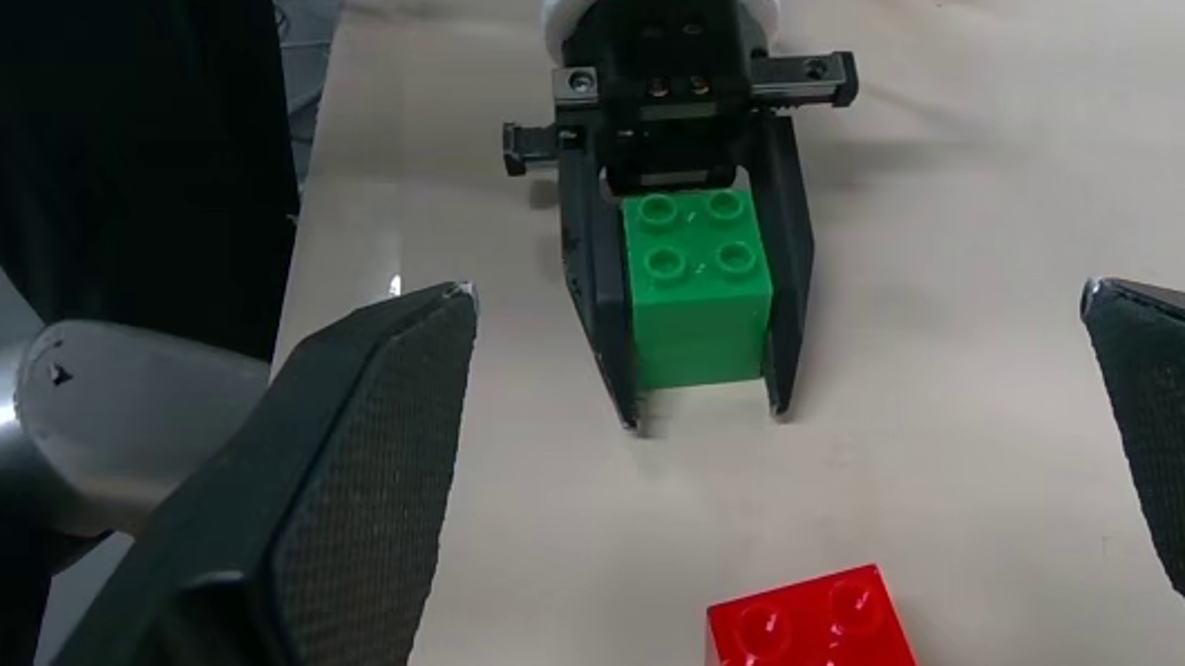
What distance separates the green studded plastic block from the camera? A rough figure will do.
approx. 8 inches

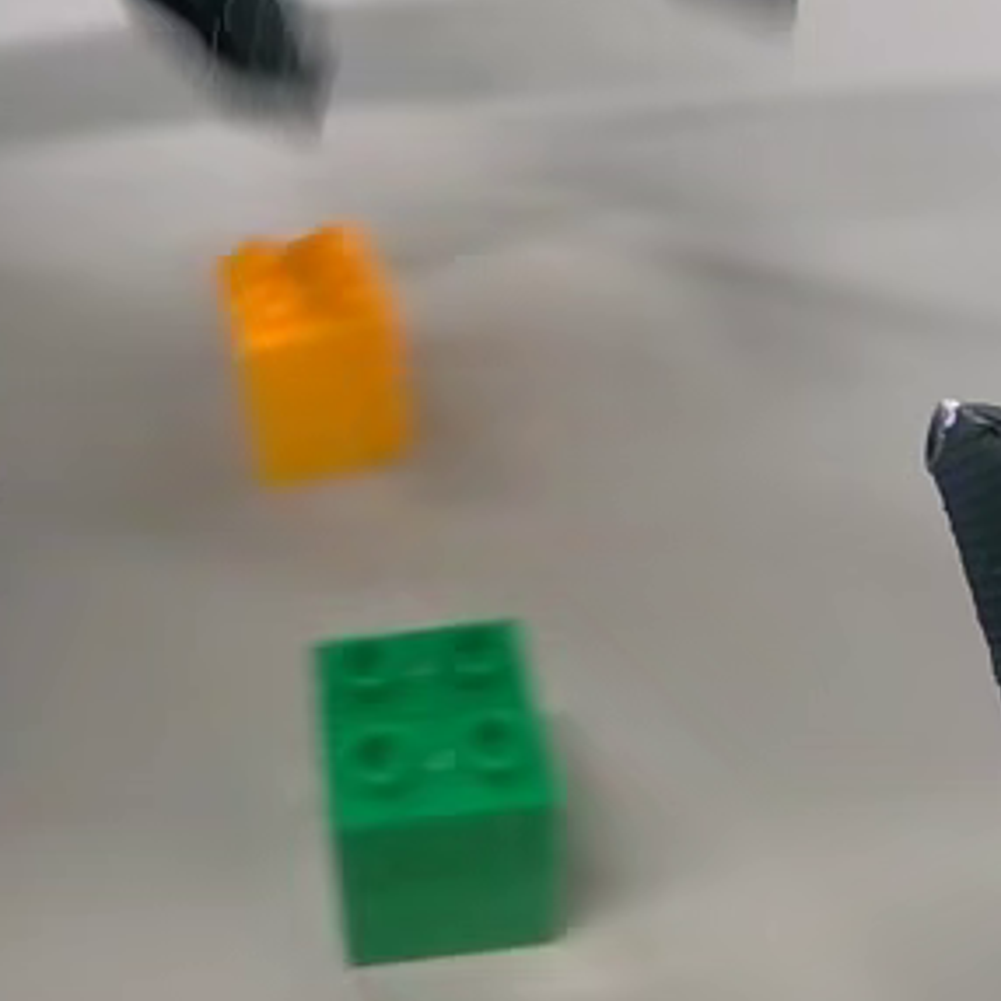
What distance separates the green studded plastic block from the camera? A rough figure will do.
approx. 7 inches

